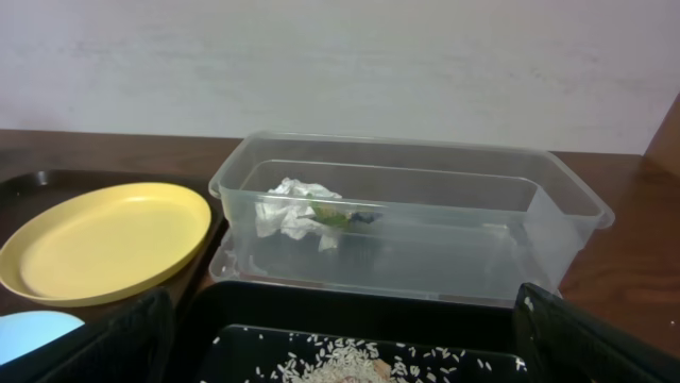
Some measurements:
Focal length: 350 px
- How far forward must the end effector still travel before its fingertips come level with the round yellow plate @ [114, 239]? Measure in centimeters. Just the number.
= 23.3
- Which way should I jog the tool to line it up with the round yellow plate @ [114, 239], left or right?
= left
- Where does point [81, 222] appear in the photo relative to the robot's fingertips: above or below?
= above
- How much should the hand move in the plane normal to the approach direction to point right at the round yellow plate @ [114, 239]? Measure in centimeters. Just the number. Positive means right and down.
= (-23.7, 12.7)
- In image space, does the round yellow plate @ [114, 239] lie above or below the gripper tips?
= above
